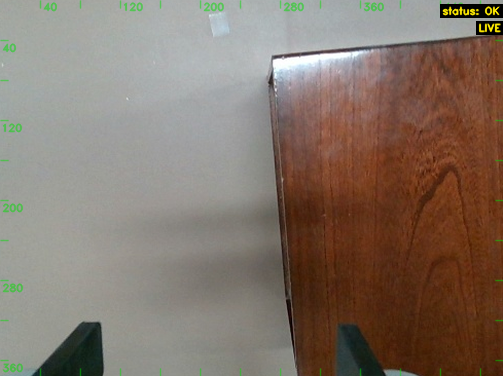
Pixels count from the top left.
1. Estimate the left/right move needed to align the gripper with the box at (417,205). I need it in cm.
17.3 cm right.
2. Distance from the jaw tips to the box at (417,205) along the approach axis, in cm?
21.5 cm.
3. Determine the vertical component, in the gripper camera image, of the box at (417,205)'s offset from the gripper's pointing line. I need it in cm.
2.8 cm up.
